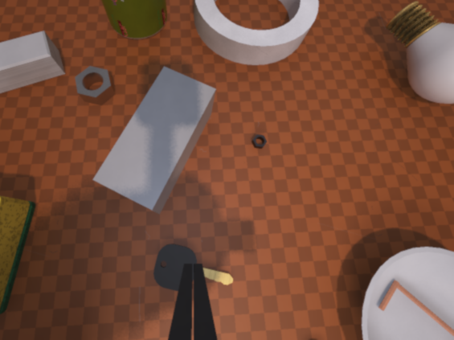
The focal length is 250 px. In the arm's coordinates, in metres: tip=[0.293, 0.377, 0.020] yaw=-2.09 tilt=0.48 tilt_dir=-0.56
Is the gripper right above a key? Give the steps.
Key: pixel (175, 267)
Going straight down, the gripper lands at: (192, 263)
Gap right in the picture: about -0.012 m
Gap up in the picture: about -0.002 m
Picture right, in the arm's axes = (cos(yaw), sin(yaw)) = (cos(-2.09), sin(-2.09)) = (-0.496, -0.868)
Picture up, in the arm's axes = (-sin(yaw), cos(yaw)) = (0.868, -0.496)
Move = gap right * picture right + gap up * picture up = -0.012 * (-0.496, -0.868) + (-0.002) * (0.868, -0.496) = (0.004, 0.011) m
New position = tip + move = (0.293, 0.377) + (0.004, 0.011) = (0.297, 0.388) m
Distance to move = sqrt(0.004^2 + 0.011^2) = 0.012 m
Lined up (within 0.02 m)? 0.012 < 0.02, so yes
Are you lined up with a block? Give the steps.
Block: pixel (158, 140)
Going straight down, the gripper lands at: (192, 263)
Gap right in the picture: about -0.022 m
Gap up in the picture: about 0.074 m
Picture right, in the arm's axes = (cos(yaw), sin(yaw)) = (cos(-2.09), sin(-2.09)) = (-0.496, -0.868)
Picture up, in the arm's axes = (-sin(yaw), cos(yaw)) = (0.868, -0.496)
Move = gap right * picture right + gap up * picture up = -0.022 * (-0.496, -0.868) + 0.074 * (0.868, -0.496) = (0.075, -0.018) m
New position = tip + move = (0.293, 0.377) + (0.075, -0.018) = (0.368, 0.359) m
Distance to move = sqrt(0.075^2 + (-0.018)^2) = 0.077 m
Lined up (within 0.02 m)? 0.077 >= 0.02, so no
